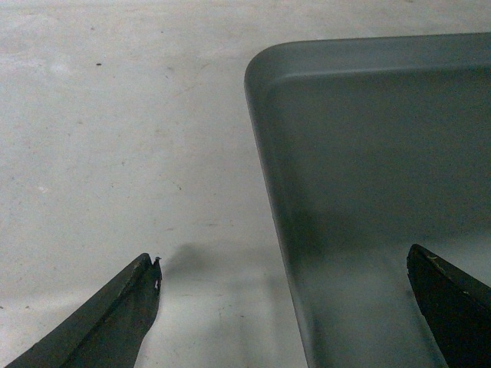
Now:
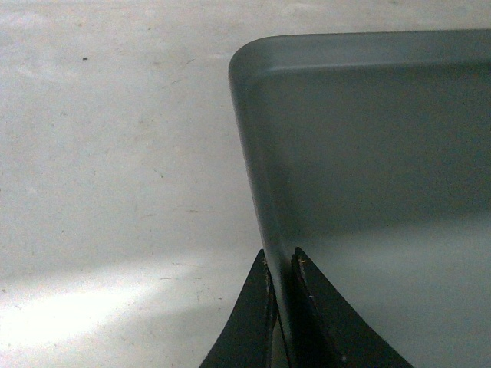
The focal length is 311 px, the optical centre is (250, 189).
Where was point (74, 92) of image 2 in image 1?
[88, 99]
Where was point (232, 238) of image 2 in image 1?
[253, 254]
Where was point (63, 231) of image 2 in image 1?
[83, 246]
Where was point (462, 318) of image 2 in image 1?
out of view
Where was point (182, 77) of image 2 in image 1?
[197, 83]
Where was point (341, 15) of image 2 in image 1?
[356, 16]
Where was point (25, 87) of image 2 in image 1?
[40, 94]
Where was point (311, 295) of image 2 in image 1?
on the gripper
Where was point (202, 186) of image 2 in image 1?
[220, 199]
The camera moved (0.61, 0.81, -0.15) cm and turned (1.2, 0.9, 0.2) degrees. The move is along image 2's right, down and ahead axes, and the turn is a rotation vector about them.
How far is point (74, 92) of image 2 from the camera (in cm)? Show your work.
In image 1: (88, 99)
Lens distortion: small
With the camera's turn undone = (88, 99) rotated by (-1.2, -0.9, -0.2) degrees = (82, 106)
Parallax in y = 106 - 92 = 14 px
Pixels from centre = 106 - 189 = -83 px
Depth = (focal length · move down - pixels from centre · move ahead) / parallax = (311 · 0.81 - (-83) · (-0.15)) / 14 = (251.91 - 12.45) / 14 = 239.46 / 14 = 17.1 cm
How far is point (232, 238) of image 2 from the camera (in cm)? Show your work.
In image 1: (253, 254)
Lens distortion: small
With the camera's turn undone = (253, 254) rotated by (-1.2, -0.9, -0.2) degrees = (248, 261)
Parallax in y = 261 - 238 = 23 px
Pixels from centre = 261 - 189 = 72 px
Depth = (focal length · move down - pixels from centre · move ahead) / parallax = (311 · 0.81 - 72 · (-0.15)) / 23 = (251.91 - (-10.8)) / 23 = 262.71 / 23 = 11.4 cm
